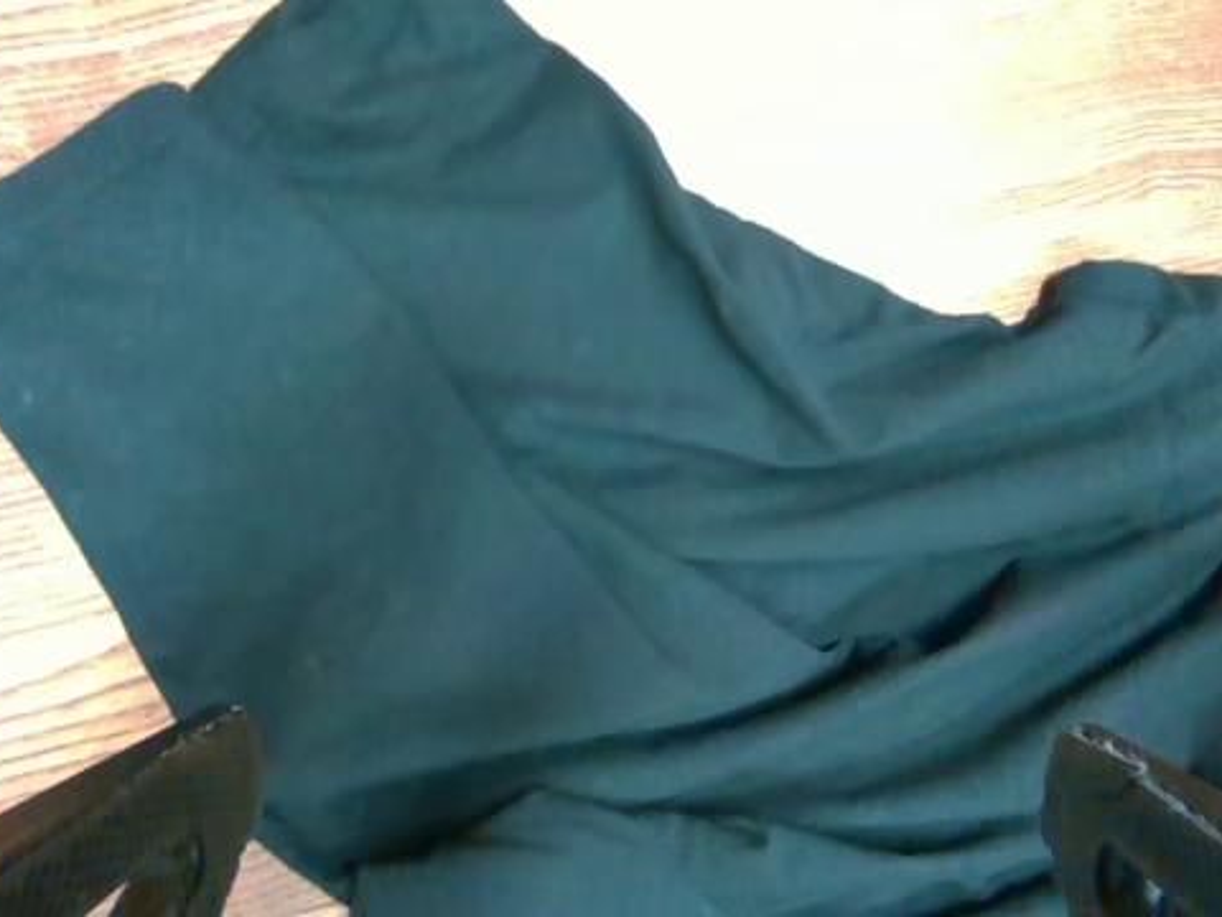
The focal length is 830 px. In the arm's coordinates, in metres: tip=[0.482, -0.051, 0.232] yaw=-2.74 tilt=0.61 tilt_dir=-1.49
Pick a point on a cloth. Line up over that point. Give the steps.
Cloth: at (663, 548)
Spot straight below the gripper: (527, 613)
Offset right in the picture: about 0.054 m
Offset up in the picture: about 0.026 m
Picture right, in the arm's axes = (cos(yaw), sin(yaw)) = (cos(-2.74), sin(-2.74)) = (-0.920, -0.391)
Picture up, in the arm's axes = (-sin(yaw), cos(yaw)) = (0.391, -0.920)
Move = offset right * picture right + offset up * picture up = 0.054 * (-0.920, -0.391) + 0.026 * (0.391, -0.920) = (-0.040, -0.045) m
Goal = tip + move = (0.482, -0.051) + (-0.040, -0.045) = (0.442, -0.096) m
Distance to move = sqrt((-0.040)^2 + (-0.045)^2) = 0.060 m
Lined up before moving (within 0.02 m)? 0.060 >= 0.02, so no
